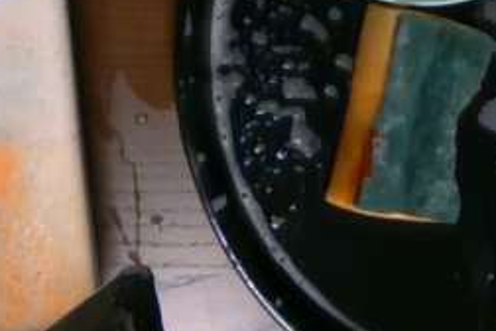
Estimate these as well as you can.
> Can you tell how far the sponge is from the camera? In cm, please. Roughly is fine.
28 cm
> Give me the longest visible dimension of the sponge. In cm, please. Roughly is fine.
9 cm
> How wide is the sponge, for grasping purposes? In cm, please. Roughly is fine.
5 cm
